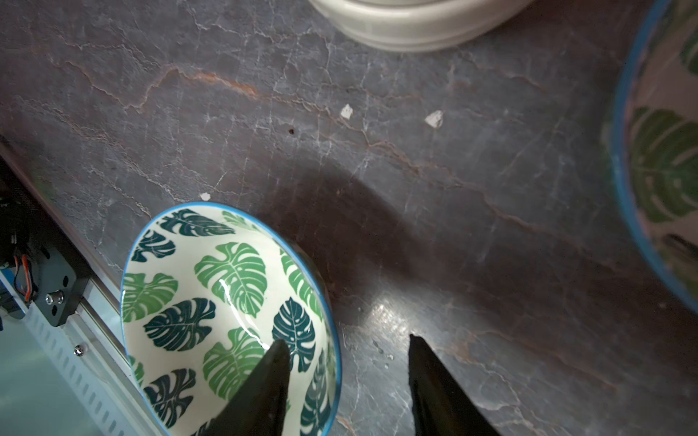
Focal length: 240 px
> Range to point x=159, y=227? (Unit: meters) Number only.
0.116
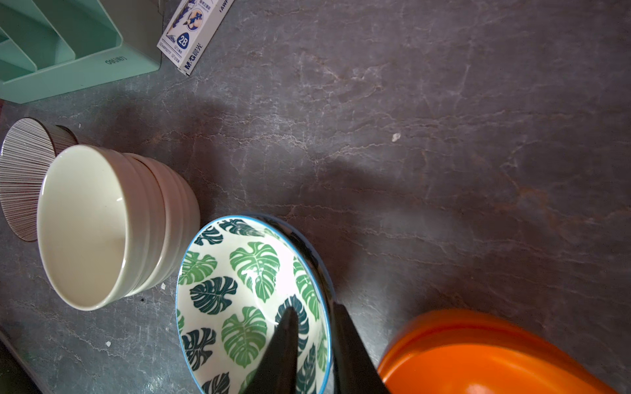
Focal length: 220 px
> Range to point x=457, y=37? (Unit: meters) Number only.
0.170
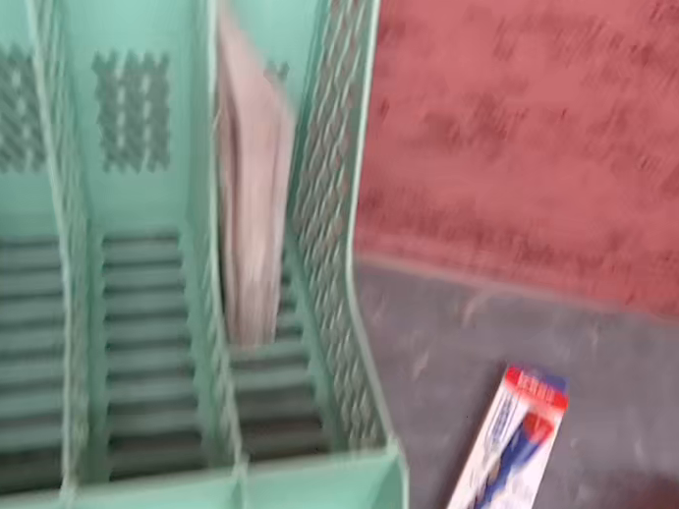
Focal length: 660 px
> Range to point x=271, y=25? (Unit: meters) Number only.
0.436
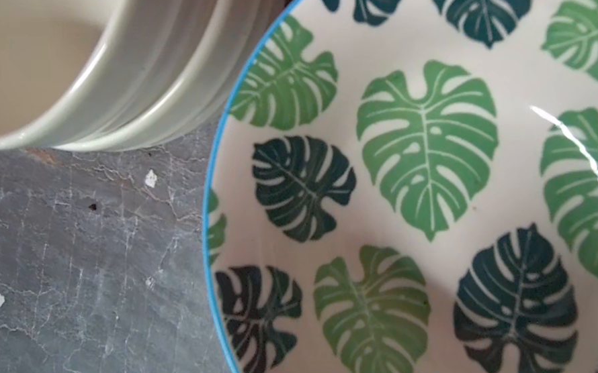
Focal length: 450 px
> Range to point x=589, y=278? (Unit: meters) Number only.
0.111
